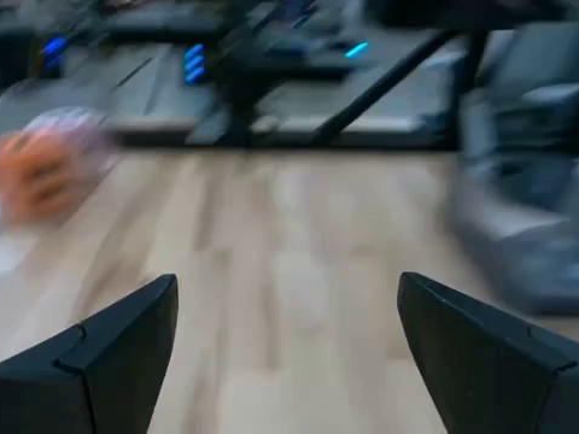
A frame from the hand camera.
the surface at (434, 250) depth estimate - 44.5cm.
the surface at (221, 75) camera distance - 60.1cm.
closer: the surface at (282, 123) or the surface at (35, 191) - The surface at (35, 191).
larger camera distance the surface at (378, 157) or the surface at (486, 400) - The surface at (378, 157).
viewer distance to the surface at (501, 186) - 50.3cm.
the surface at (486, 400) ↔ the surface at (282, 123) distance - 65.3cm.
